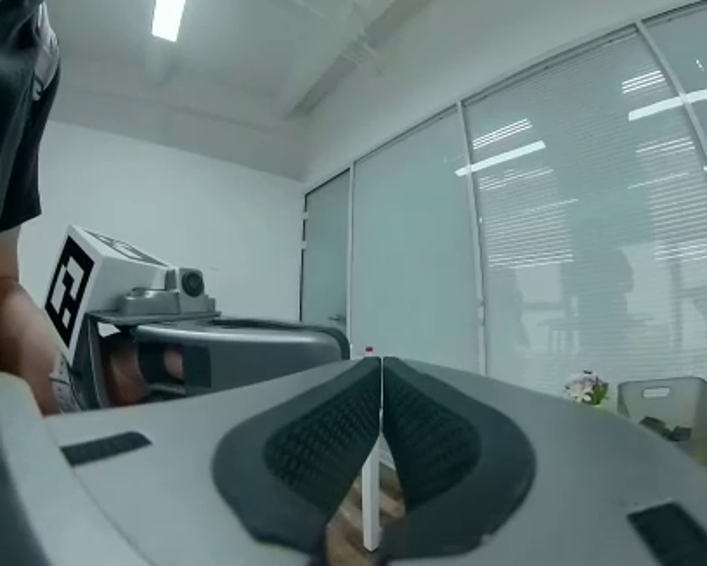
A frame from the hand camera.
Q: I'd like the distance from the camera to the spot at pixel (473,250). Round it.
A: 1.3 m
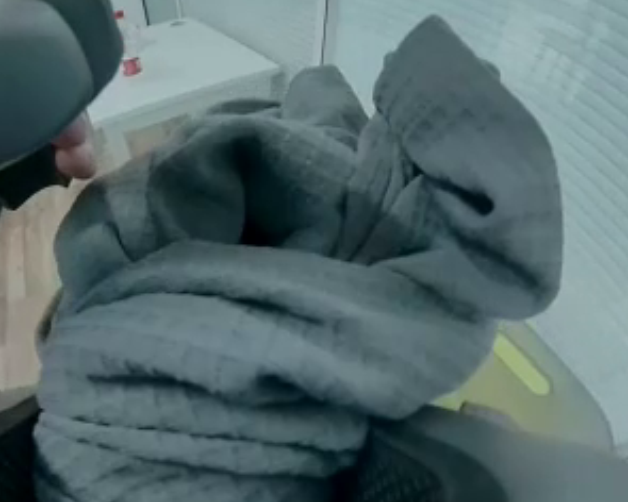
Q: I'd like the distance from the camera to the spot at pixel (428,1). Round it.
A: 0.5 m
